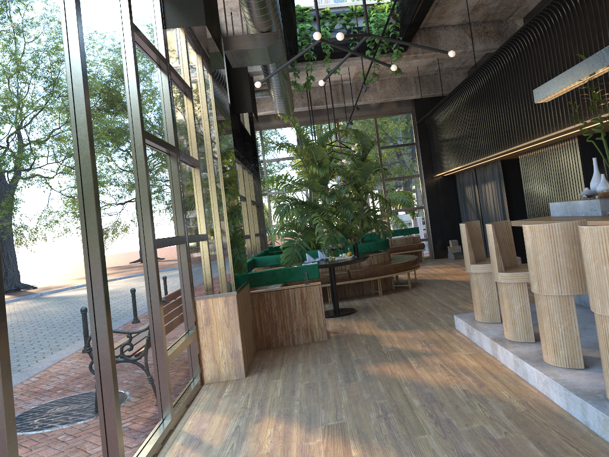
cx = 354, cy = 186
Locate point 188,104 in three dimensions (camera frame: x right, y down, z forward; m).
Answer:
(-1.54, -0.76, 4.90)

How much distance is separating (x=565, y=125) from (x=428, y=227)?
707 centimetres

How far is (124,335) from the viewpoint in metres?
3.19

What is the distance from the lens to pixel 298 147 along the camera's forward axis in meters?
9.37

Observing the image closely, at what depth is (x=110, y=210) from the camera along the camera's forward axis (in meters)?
3.20

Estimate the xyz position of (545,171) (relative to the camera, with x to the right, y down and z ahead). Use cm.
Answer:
(297, -24, 826)

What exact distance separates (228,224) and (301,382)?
1547mm

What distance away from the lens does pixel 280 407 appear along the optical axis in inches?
153

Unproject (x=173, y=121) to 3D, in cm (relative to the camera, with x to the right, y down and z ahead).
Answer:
(-167, -60, 486)

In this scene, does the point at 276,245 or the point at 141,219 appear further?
the point at 276,245

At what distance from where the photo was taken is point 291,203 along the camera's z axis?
9157 millimetres

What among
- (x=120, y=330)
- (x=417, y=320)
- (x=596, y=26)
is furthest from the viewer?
(x=417, y=320)

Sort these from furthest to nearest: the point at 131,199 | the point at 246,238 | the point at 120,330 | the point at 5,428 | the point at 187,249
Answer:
the point at 246,238 > the point at 187,249 > the point at 131,199 > the point at 120,330 > the point at 5,428

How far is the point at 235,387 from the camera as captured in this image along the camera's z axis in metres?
4.52

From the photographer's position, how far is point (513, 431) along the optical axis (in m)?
3.01

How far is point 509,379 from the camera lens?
387cm

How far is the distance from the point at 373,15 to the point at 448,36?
1429mm

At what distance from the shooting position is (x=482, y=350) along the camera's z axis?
15.4 feet

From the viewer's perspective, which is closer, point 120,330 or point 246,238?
point 120,330

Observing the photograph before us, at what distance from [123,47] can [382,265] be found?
18.4ft

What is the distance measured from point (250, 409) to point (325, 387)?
62 cm

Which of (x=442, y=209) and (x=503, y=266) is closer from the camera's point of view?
(x=503, y=266)

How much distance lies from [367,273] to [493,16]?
16.1 ft
